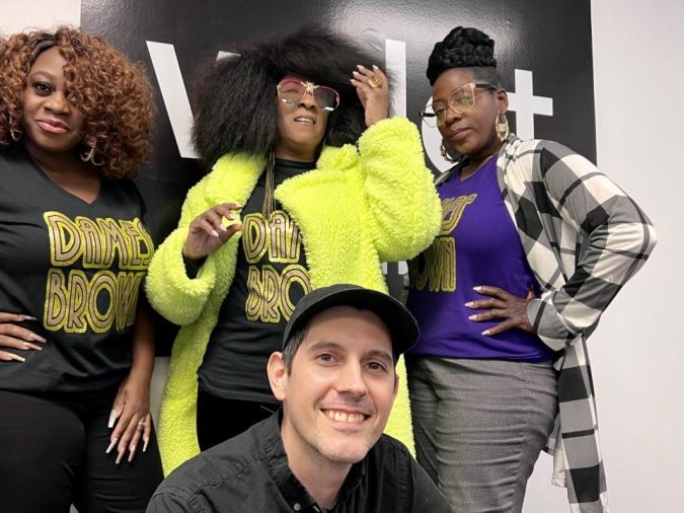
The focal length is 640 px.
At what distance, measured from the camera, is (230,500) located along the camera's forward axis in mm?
961

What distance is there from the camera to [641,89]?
2.73 metres

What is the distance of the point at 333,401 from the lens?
1001mm

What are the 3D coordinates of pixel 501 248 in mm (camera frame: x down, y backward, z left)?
(-19, -1606, -392)

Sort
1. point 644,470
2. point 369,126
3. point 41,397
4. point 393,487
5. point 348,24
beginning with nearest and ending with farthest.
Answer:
point 393,487
point 41,397
point 369,126
point 348,24
point 644,470

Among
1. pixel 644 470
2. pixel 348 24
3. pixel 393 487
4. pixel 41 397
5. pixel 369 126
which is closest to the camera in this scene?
pixel 393 487

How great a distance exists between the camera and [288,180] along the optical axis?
167 centimetres

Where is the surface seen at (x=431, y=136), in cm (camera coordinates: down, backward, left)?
(-43, -233, -32)

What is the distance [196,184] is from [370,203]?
611 mm

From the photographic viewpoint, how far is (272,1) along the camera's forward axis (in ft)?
6.94

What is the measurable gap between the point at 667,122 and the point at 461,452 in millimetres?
1940

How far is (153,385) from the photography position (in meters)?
1.95

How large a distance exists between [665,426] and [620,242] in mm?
1570

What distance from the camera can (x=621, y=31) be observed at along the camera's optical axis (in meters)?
2.70

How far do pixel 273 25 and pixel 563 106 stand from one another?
1.18 meters

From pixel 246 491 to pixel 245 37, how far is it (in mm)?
1534

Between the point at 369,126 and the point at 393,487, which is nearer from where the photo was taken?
the point at 393,487

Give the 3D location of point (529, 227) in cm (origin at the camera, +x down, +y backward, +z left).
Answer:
(-7, -159, -46)

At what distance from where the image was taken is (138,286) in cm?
159

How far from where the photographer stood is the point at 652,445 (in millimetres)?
2682

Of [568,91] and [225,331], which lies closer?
[225,331]

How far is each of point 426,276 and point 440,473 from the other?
504 mm

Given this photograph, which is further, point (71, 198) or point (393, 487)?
point (71, 198)
